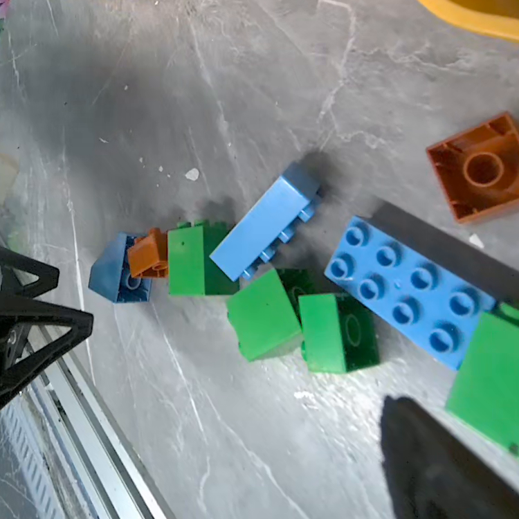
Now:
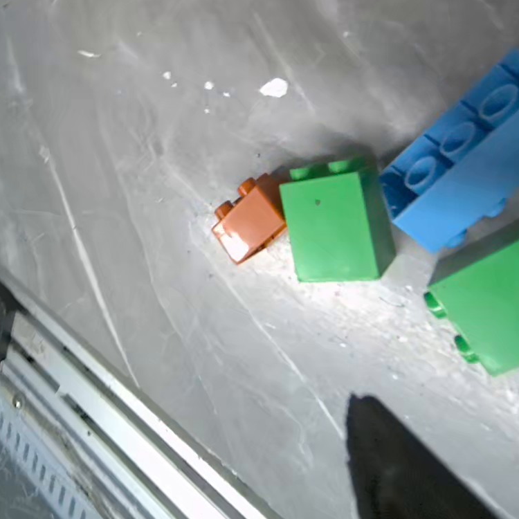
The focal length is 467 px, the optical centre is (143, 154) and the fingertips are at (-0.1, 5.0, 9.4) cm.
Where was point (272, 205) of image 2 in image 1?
[156, 243]
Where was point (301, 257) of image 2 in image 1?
[172, 277]
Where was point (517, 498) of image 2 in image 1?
[286, 479]
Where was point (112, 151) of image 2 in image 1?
[105, 207]
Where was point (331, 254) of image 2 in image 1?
[184, 276]
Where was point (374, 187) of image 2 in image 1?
[207, 236]
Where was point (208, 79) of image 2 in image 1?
[161, 165]
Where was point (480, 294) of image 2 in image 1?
[243, 306]
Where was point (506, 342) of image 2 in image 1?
[253, 338]
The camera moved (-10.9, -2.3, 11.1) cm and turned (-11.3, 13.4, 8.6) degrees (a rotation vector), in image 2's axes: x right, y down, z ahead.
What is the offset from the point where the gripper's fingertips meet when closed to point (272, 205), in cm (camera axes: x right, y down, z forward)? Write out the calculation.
In image 1: (156, 243)
Lens distortion: small
Corrected for the turn = (156, 243) rotated by (11.3, -13.4, -8.6) degrees = (53, 156)
Disparity in x = 53 - 272 = -219 px
Pixels from centre = 53 - 143 = -90 px
Depth = (focal length × move right - pixels from centre × move ahead) / disparity = (467 × (-10.9) - (-90) × 11.1) / (-219) = (-5090.3 - (-999)) / (-219) = -4091.3 / (-219) = 18.7 cm
Right of the camera = (x - centre x) × depth / focal length = (272 - 143) × 18.7 / 467 = 5.2 cm
Down from the camera = (y - centre y) × depth / focal length = (205 - 154) × 18.7 / 467 = 2.0 cm
From the fingertips = (right, down, depth) - fingertips = (5.2, 2.0, 18.7) - (-0.1, 5.0, 9.4) = (5.3, -3.0, 9.3) cm
Between the fingers? no
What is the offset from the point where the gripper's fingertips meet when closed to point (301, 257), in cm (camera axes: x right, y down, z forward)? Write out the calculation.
In image 1: (172, 277)
Lens distortion: small
Corrected for the turn = (172, 277) rotated by (11.3, -13.4, -8.6) degrees = (74, 185)
Disparity in x = 74 - 301 = -227 px
Pixels from centre = 74 - 143 = -69 px
Depth = (focal length × move right - pixels from centre × move ahead) / disparity = (467 × (-10.9) - (-69) × 11.1) / (-227) = (-5090.3 - (-765.9)) / (-227) = -4324.4 / (-227) = 19.1 cm
Right of the camera ≈ 6.4 cm
Down from the camera ≈ 3.9 cm
From the fingertips = (right, down, depth) - fingertips = (6.4, 3.9, 19.1) - (-0.1, 5.0, 9.4) = (6.5, -1.1, 9.7) cm
Between the fingers? no
